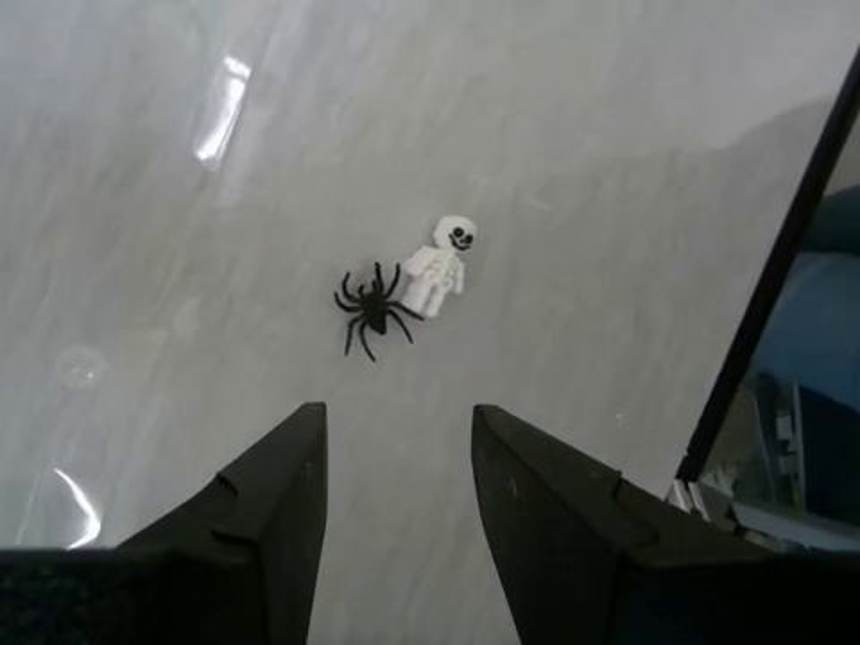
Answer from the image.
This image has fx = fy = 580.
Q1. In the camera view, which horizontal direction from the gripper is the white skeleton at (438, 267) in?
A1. right

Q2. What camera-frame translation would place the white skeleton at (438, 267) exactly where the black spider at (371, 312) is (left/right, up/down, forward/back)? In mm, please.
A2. left by 23, then down by 15, then back by 1

